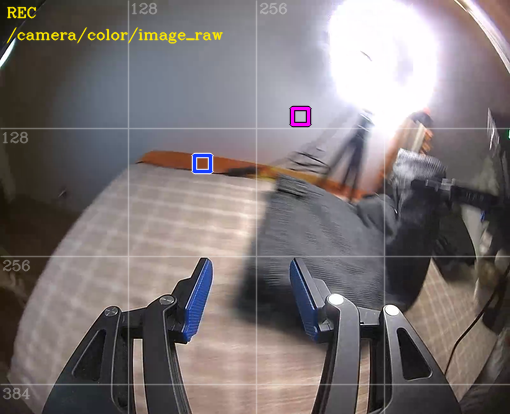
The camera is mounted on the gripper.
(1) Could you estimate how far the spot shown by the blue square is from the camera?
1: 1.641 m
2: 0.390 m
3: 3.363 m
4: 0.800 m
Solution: 2
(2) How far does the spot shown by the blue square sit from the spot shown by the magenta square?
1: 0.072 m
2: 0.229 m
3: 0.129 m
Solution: 2
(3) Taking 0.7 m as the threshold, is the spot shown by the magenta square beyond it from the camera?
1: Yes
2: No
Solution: 2
